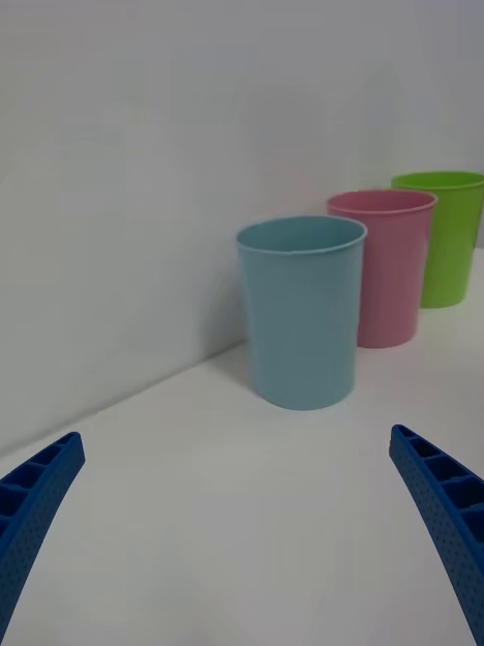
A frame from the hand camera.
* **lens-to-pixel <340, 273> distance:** 46.7 centimetres
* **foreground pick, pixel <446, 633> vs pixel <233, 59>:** pixel <446, 633>
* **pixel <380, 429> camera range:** 50.3 centimetres
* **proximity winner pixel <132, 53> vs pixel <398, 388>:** pixel <132, 53>
